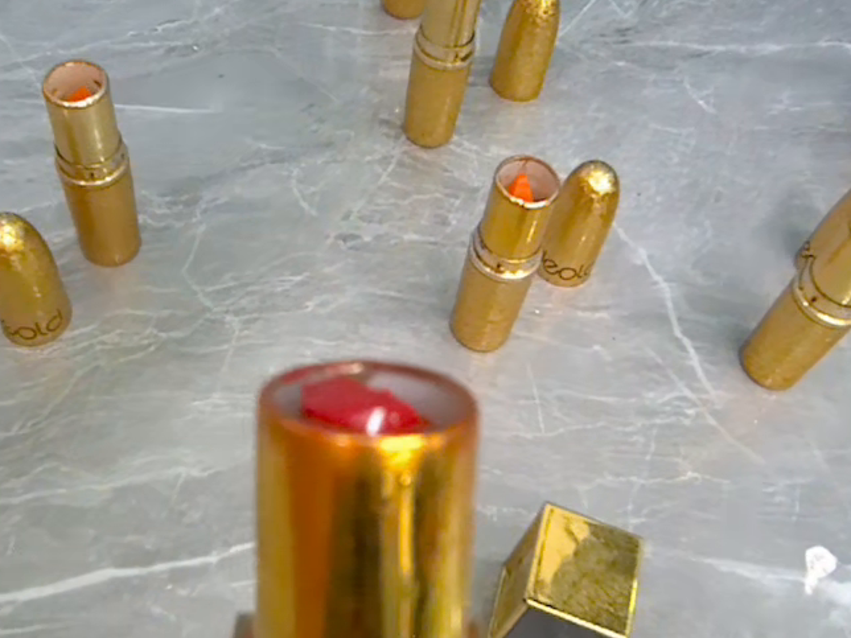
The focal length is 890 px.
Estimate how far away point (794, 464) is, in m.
0.25
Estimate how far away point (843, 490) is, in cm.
24.7
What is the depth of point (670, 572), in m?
0.23
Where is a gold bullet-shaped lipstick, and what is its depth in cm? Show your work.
Pixel: (501, 264)
Edges: (471, 347), (538, 158)
Size in pixels = √((538 - 471)² + (347 - 158)²) = 201 px
Physical size ≈ 5.7 cm
Depth = focal length × physical size / size in pixels = 890 × 5.7 / 201 = 25.2 cm
